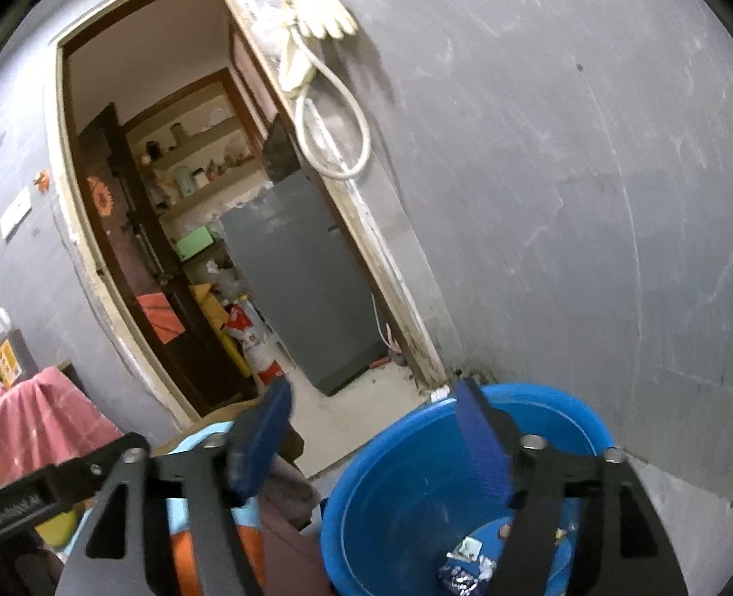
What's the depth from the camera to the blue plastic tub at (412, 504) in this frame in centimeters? 31.5
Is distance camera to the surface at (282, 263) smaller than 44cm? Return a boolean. false
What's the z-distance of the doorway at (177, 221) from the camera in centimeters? 166.5
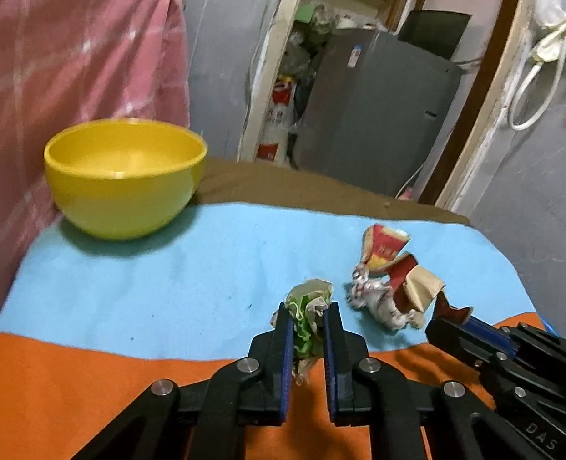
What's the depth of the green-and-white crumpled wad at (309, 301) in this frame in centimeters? 12.5
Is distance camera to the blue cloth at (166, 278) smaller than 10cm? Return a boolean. false
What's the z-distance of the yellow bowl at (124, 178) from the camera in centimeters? 14.5
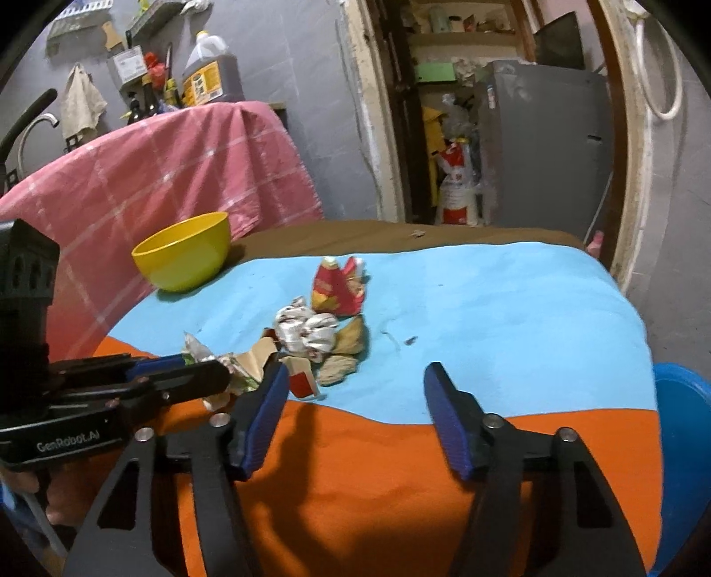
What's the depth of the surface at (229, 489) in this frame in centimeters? 5.0
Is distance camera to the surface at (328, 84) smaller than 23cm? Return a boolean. false
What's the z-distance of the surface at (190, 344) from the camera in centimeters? 13.8
